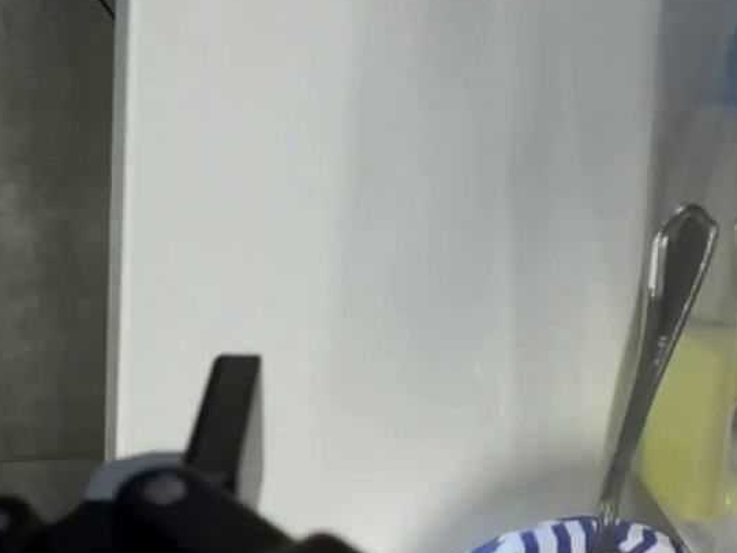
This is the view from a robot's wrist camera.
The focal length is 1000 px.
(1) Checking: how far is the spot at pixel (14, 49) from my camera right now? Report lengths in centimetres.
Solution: 105.2 cm
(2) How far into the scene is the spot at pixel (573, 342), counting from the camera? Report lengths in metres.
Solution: 0.336 m
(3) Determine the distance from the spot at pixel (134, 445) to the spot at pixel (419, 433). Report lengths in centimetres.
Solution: 9.2 cm
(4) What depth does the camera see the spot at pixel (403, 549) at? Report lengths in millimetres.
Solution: 344 mm
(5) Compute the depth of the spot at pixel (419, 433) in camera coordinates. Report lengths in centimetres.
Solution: 33.0 cm
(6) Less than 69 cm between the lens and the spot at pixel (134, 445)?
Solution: yes
